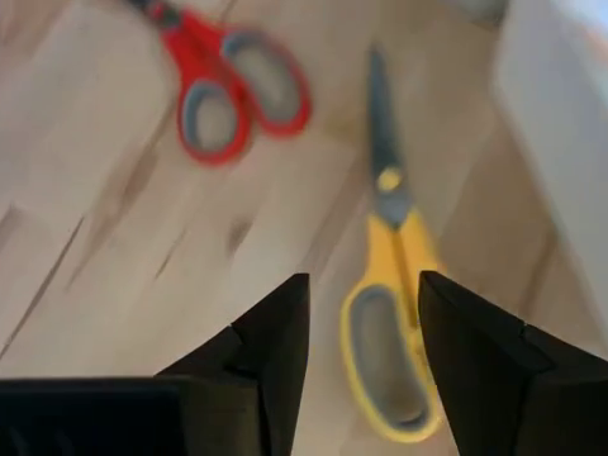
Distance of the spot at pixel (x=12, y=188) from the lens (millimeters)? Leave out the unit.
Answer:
246
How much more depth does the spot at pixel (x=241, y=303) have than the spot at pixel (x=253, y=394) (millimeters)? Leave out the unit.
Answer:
156
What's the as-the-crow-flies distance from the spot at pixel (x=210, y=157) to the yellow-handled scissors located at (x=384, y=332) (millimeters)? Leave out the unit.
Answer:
126
